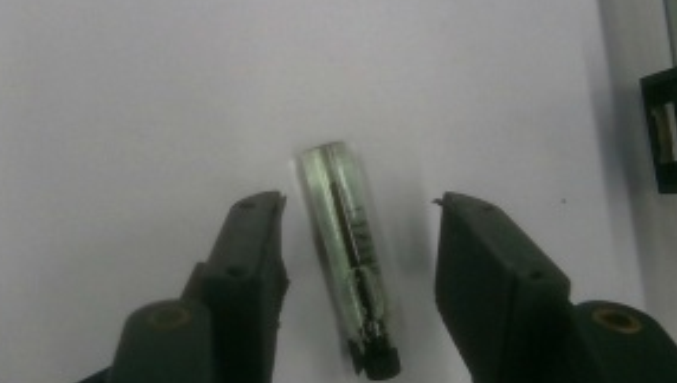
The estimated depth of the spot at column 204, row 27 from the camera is 11 centimeters.
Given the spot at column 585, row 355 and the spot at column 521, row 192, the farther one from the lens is the spot at column 521, row 192.
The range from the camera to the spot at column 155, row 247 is 11 centimeters.
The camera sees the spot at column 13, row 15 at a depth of 11 centimeters.
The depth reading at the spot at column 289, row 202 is 12 centimeters.
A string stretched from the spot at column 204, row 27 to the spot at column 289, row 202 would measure 4 centimeters.
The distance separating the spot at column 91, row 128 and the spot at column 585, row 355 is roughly 10 centimeters.
